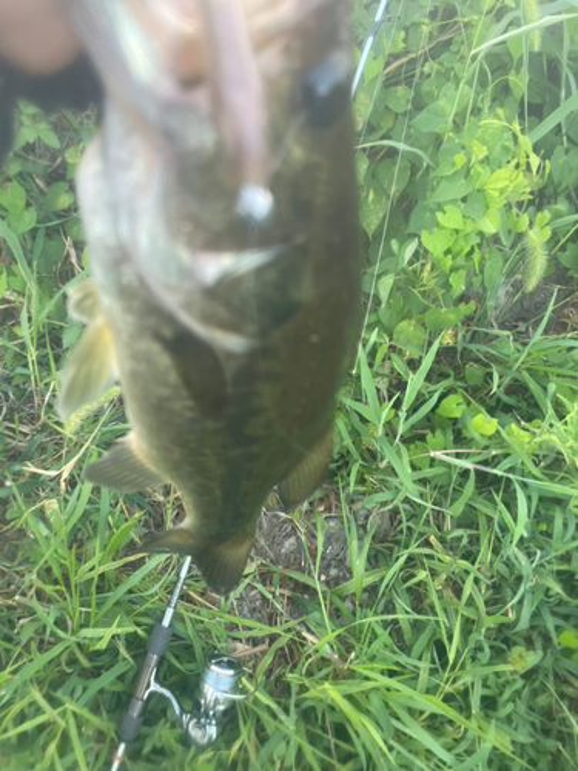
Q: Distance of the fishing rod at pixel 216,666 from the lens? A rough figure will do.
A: Approximately 28 inches.
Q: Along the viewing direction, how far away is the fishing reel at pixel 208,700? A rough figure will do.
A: Approximately 27 inches.
